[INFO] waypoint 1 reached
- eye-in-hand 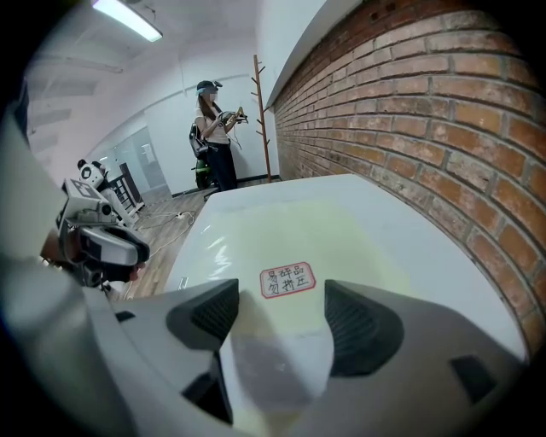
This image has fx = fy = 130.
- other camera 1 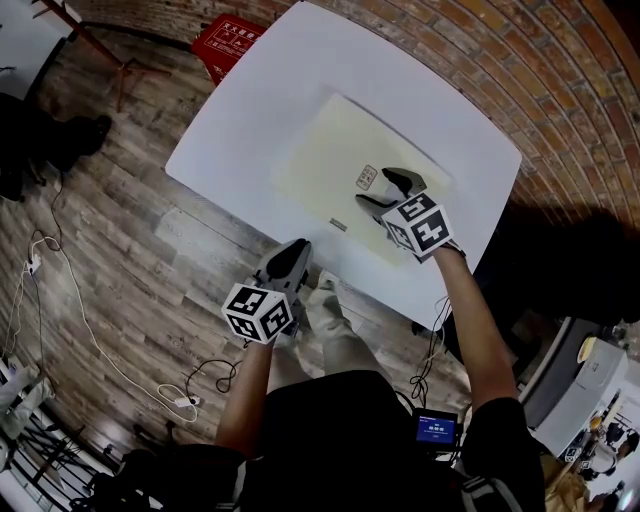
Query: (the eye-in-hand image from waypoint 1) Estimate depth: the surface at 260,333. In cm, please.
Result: 11.3 cm
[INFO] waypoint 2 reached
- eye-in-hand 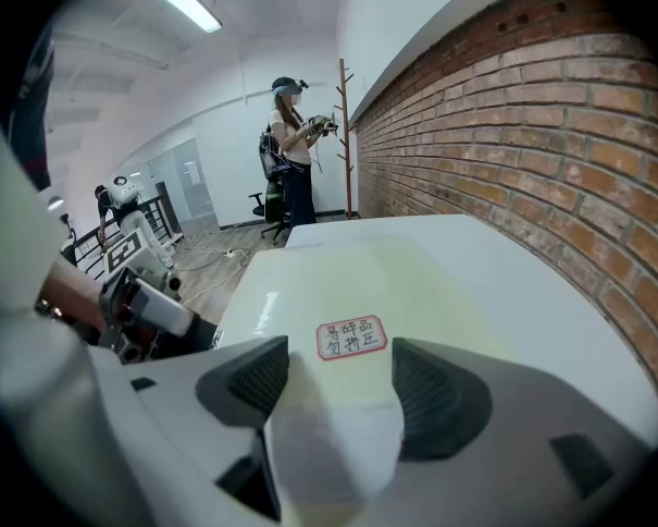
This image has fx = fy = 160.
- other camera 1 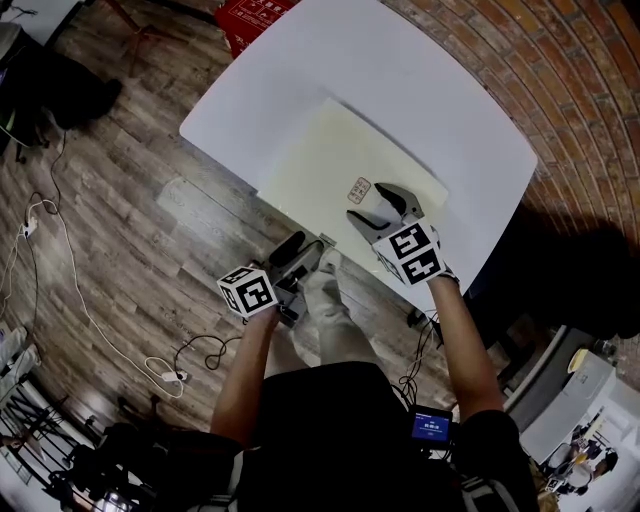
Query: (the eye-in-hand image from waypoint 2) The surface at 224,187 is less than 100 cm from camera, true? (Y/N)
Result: N
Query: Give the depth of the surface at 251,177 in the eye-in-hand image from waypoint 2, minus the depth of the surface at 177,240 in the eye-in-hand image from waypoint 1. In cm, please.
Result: 103.6 cm
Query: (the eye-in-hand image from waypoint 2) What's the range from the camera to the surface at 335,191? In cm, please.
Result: 262.1 cm
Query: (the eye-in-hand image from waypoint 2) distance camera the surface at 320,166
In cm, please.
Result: 236.5 cm
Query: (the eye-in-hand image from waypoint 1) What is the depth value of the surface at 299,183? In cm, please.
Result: 45.6 cm
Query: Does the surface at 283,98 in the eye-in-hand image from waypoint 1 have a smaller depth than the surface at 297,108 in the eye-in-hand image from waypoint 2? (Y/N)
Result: Y
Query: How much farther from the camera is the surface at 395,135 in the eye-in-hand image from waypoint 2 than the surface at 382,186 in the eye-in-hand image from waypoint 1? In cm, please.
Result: 51.3 cm
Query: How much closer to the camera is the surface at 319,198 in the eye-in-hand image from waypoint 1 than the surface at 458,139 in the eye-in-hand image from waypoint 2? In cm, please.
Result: 5.4 cm
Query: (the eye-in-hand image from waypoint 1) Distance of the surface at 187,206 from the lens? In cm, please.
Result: 209.2 cm
